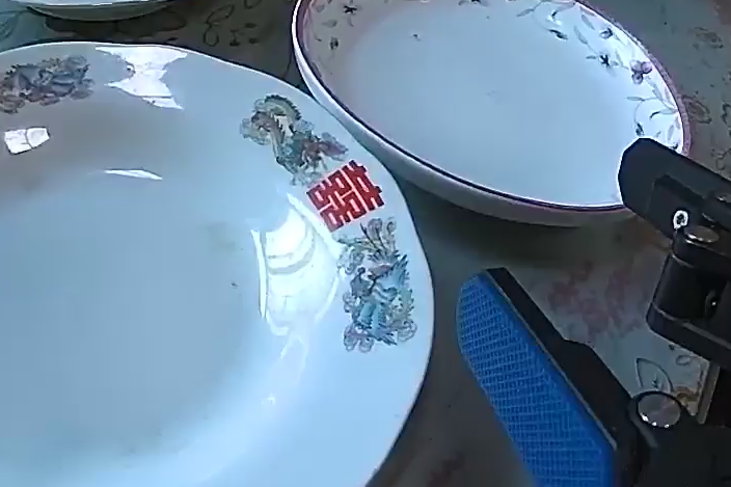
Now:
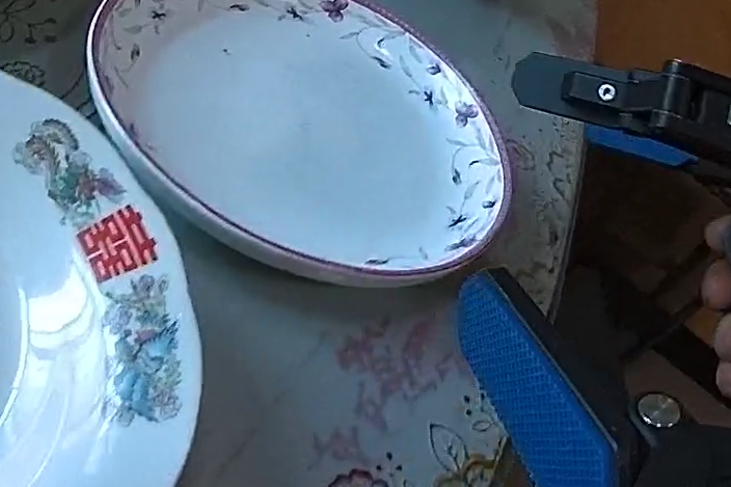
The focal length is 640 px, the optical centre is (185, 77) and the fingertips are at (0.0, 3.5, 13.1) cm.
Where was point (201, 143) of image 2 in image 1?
[406, 115]
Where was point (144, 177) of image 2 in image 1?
[362, 139]
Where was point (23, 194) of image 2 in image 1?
[252, 163]
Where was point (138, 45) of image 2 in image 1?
[336, 36]
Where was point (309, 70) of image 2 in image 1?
[493, 45]
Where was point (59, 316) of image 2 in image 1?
[295, 266]
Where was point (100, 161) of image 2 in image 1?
[321, 127]
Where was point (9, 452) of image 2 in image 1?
[257, 384]
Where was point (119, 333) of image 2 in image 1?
[354, 272]
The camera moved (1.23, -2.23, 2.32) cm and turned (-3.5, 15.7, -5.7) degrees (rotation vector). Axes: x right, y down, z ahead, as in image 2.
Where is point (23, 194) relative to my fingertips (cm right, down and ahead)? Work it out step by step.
Same point in image 1: (252, 163)
Lens distortion: small
With the camera's turn undone = (252, 163) rotated by (3.5, -15.7, 5.7) degrees = (69, 121)
Parallax in y = 121 - 194 = -73 px
Pixels from centre = 121 - 77 = 44 px
Depth = (focal length · move down - pixels from centre · move ahead) / parallax = (640 · (-2.23) - 44 · 2.32) / (-73) = (-1427.2 - 102.08) / (-73) = -1529.28 / (-73) = 20.9 cm
Right of the camera ≈ -5.5 cm
Down from the camera ≈ 4.0 cm
Offset = (right, down, depth) - fingertips = (-5.5, 4.0, 20.9) - (0.0, 3.5, 13.1) = (-5.5, 0.5, 7.8) cm
Between the fingers? no
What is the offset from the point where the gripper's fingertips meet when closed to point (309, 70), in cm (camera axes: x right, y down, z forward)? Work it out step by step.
Same point in image 1: (493, 45)
Lens distortion: large, but it mostly cancels out here
With the camera's turn undone = (493, 45) rotated by (3.5, -15.7, 5.7) degrees = (302, 30)
Parallax in y = 30 - 70 = -40 px
Pixels from centre = 30 - 77 = -47 px
Depth = (focal length · move down - pixels from centre · move ahead) / parallax = (640 · (-2.23) - (-47) · 2.32) / (-40) = (-1427.2 - (-109.04)) / (-40) = -1318.16 / (-40) = 33.0 cm
Right of the camera = (x - centre x) · depth / focal length = (309 - 185) · 33.0 / 640 = 6.4 cm
Down from the camera = (y - centre y) · depth / focal length = (70 - 77) · 33.0 / 640 = -0.4 cm
Offset = (right, down, depth) - fingertips = (6.4, -0.4, 33.0) - (0.0, 3.5, 13.1) = (6.4, -3.9, 19.9) cm
Between the fingers? no
